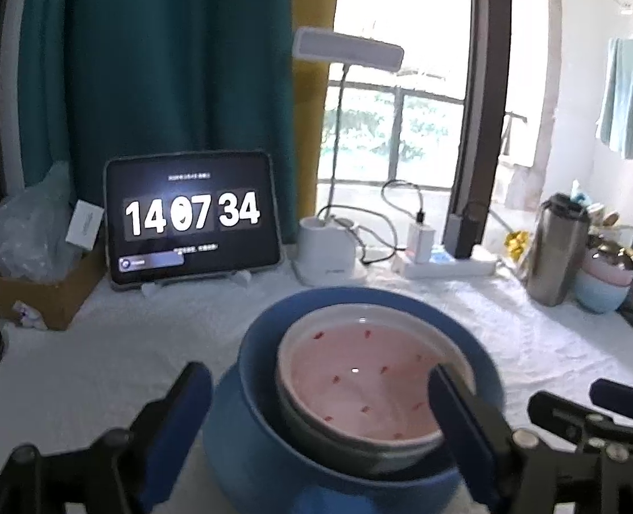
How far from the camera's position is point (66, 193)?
14.01 inches

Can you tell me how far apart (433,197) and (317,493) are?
221.6 cm

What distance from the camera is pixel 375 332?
248mm

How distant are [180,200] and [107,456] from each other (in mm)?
425

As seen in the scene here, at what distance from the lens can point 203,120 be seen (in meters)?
0.48

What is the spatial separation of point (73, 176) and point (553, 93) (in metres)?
2.60

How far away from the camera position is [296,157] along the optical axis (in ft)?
1.67

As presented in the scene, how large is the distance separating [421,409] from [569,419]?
10.7 centimetres

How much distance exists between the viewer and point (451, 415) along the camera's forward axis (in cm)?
9.3

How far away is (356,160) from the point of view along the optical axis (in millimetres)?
2099

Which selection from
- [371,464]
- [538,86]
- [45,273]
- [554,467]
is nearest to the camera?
[554,467]

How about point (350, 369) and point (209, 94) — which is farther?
point (209, 94)

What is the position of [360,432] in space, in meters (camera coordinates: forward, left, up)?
(0.202, -0.029, -0.112)

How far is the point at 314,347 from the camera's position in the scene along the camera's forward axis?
0.23 meters

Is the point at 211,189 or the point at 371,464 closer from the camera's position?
the point at 371,464

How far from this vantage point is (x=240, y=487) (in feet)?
0.55

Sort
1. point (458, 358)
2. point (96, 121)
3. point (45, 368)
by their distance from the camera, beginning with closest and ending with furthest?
1. point (458, 358)
2. point (45, 368)
3. point (96, 121)

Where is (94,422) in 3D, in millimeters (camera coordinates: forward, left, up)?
(228, 190, -138)

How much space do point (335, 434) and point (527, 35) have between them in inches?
100.77

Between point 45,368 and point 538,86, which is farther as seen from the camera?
point 538,86

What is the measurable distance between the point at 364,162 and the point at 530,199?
4.034 feet

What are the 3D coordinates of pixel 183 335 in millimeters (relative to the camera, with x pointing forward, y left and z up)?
(353, 144, -84)

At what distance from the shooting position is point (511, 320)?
424 mm
